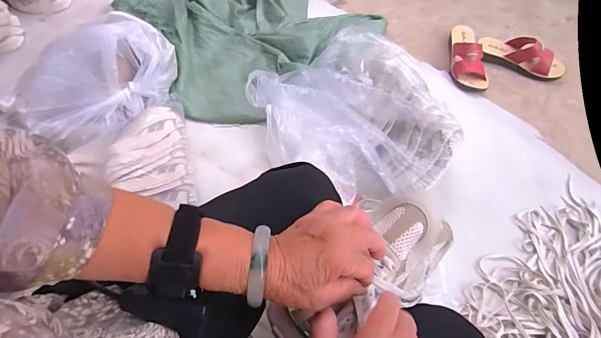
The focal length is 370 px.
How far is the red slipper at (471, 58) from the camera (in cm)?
101.9
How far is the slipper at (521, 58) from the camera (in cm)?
101.9
